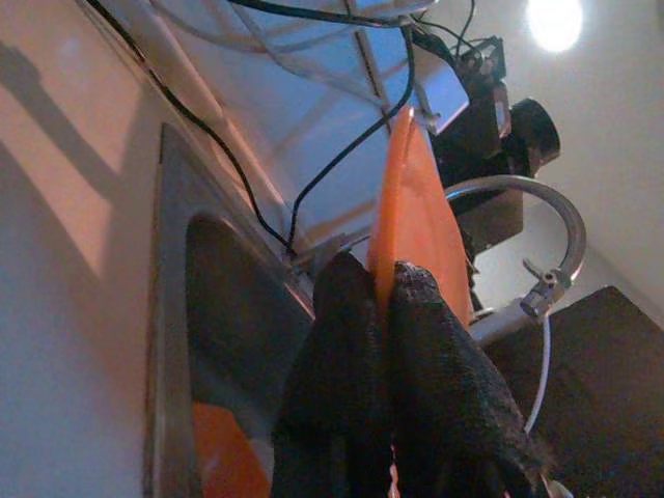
(1) Identify whichever of the spot at pixel (309,70) and the spot at pixel (520,187) lies farther from the camera. Answer in JSON.
Solution: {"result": "spot at pixel (520,187)"}
(2) Work out how far the spot at pixel (173,38) is from the camera's viewpoint. Measure in mm. Answer in JSON.
Solution: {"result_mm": 371}
(3) Please tell me the depth of the spot at pixel (247,77) as seen from the camera. Measure in mm. Answer in JSON.
Solution: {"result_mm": 416}
(4) Could you check which is nearer to the camera, the spot at pixel (319,82) or the spot at pixel (291,301)? Answer in JSON.
Solution: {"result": "spot at pixel (319,82)"}
(5) Find the real distance, not the image one, between the spot at pixel (319,82) and the spot at pixel (520,187). Measure in mm. Answer in JSON.
Solution: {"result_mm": 255}
